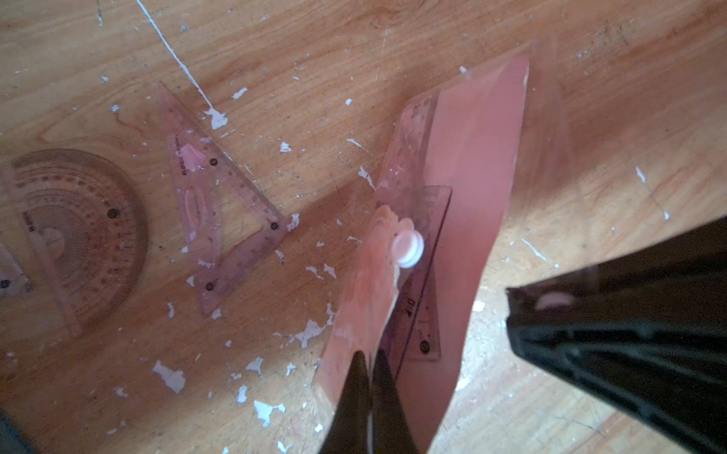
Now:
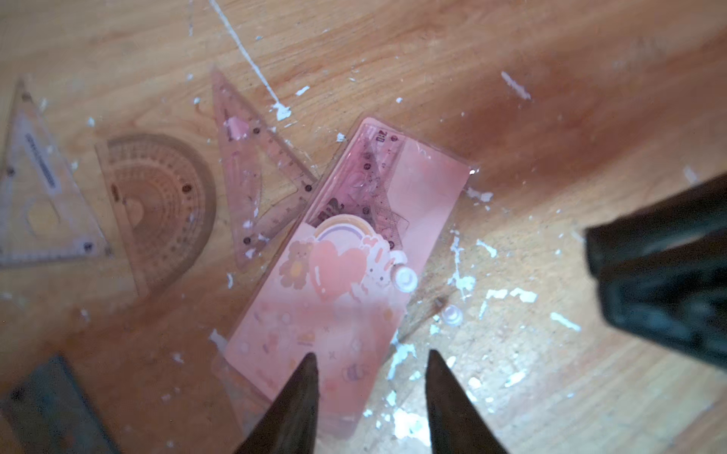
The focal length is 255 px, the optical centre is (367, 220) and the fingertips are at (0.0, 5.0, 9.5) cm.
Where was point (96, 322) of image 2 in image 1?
[25, 364]
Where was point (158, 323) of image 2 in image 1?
[95, 359]
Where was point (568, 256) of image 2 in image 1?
[517, 263]
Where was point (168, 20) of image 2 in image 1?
[71, 7]
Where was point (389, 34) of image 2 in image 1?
[337, 23]
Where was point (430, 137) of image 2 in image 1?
[382, 143]
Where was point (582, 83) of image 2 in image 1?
[545, 76]
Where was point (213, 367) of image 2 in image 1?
[159, 398]
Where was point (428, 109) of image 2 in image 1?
[380, 111]
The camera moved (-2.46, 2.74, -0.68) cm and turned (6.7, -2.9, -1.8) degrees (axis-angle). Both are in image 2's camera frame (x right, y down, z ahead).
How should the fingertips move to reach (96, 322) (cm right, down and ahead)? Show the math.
Match in image 1: (25, 364)
Lens distortion: small
With the camera's turn undone = (25, 364) rotated by (-6.7, 2.9, 1.8) degrees = (32, 384)
Disparity in x = 32 − 96 = -64 px
Pixels from centre = 32 − 367 = -335 px
Depth = (focal length × move right − pixels from centre × move ahead) ÷ disparity = (255 × (-2.46) − (-335) × (-0.68)) ÷ (-64) = (-627.3 − 227.8) ÷ (-64) = -855.1 ÷ (-64) = 13.4 cm
Right of the camera ≈ -14.3 cm
Down from the camera ≈ 5.1 cm
Offset = (right, down, depth) − fingertips = (-14.3, 5.1, 13.4) − (0.0, 5.0, 9.5) = (-14.3, 0.1, 3.9) cm
Would the fingertips close on that exact spot? no
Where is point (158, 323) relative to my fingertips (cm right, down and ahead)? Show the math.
Match in image 1: (95, 359)
Lens distortion: small
With the camera's turn undone = (95, 359) rotated by (-6.7, 2.9, 1.8) degrees = (99, 383)
Disparity in y = 383 − 323 = 60 px
Pixels from centre = 383 − 220 = 163 px
Depth = (focal length × move down − pixels from centre × move ahead) ÷ disparity = (255 × 2.74 − 163 × (-0.68)) ÷ 60 = (698.7 − (-110.84)) ÷ 60 = 809.54 ÷ 60 = 13.5 cm
Right of the camera ≈ -11.2 cm
Down from the camera ≈ 5.2 cm
Offset = (right, down, depth) − fingertips = (-11.2, 5.2, 13.5) − (0.0, 5.0, 9.5) = (-11.2, 0.2, 4.0) cm
Would the fingertips close on that exact spot? no
